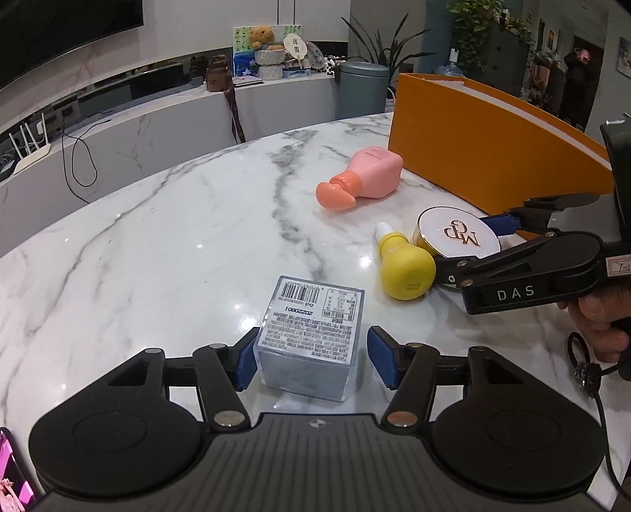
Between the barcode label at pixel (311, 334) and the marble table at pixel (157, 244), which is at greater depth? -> the marble table
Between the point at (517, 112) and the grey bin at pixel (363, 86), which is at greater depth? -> the grey bin at pixel (363, 86)
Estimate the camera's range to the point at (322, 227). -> 25.5 centimetres
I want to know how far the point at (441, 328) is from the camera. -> 18.2 centimetres
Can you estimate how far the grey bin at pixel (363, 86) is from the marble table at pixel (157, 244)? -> 129.8 centimetres
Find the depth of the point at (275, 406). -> 14.0 centimetres
